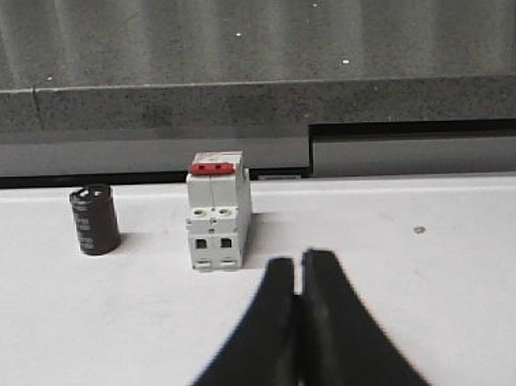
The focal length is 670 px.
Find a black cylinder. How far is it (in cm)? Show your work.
Pixel: (91, 203)
Opposite edges: (88, 185), (101, 254)
Span in the image = sqrt((101 - 88)**2 + (254 - 185)**2) = 70 px
Physical span ~ 5.2 cm
Distance from the camera = focal length * physical span / span in the image = 670 * 5.2 / 70 = 49.8 cm
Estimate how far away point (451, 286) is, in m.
0.439
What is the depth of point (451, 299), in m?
0.426
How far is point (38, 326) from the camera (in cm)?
42.6
